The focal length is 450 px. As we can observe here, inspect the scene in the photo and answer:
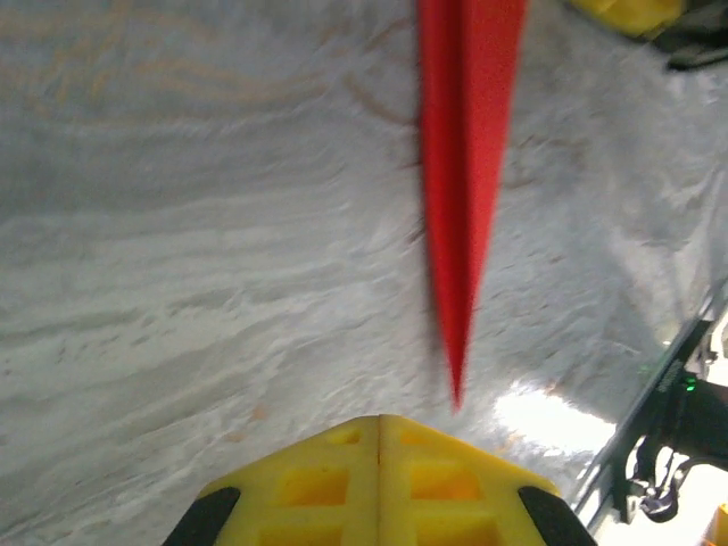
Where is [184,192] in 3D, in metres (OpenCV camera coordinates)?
(-0.038, -0.017, 0.092)

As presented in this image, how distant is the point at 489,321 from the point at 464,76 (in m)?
0.09

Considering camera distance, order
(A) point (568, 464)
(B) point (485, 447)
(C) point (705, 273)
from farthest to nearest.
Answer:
(C) point (705, 273) > (A) point (568, 464) > (B) point (485, 447)

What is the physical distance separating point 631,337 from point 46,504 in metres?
0.31

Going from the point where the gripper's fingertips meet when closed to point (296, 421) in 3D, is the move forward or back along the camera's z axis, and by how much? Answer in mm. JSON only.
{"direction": "forward", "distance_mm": 26}

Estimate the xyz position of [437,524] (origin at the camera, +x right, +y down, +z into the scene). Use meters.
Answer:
(0.009, 0.033, 0.058)

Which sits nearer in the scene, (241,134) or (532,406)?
(241,134)

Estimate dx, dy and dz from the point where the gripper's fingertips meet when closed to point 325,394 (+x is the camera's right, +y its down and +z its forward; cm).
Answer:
(-1.4, -0.1, 3.2)

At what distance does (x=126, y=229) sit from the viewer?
86 mm

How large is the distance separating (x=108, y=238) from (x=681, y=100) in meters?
0.34

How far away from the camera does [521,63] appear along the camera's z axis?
16.3cm

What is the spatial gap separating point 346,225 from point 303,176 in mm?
18

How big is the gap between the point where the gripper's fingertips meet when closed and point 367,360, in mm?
42

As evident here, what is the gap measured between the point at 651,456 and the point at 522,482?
1.148 ft

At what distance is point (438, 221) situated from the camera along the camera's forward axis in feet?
0.46

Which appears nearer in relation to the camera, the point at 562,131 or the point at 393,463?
the point at 393,463

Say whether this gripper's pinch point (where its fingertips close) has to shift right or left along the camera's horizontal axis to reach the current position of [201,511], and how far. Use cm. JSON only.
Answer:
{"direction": "left", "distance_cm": 2.3}

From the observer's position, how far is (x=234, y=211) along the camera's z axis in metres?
0.10

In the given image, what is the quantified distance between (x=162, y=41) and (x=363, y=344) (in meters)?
0.09

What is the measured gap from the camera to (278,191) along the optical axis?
0.11 metres

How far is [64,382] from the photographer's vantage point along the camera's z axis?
0.270 feet

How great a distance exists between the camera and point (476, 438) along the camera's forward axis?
0.593 ft

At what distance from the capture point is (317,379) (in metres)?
0.12

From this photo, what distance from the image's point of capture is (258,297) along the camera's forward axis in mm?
107

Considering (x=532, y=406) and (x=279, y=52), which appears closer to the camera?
(x=279, y=52)

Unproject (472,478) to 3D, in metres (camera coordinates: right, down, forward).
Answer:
(0.016, 0.031, 0.068)

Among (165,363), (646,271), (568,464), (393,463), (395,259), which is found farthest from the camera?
(646,271)
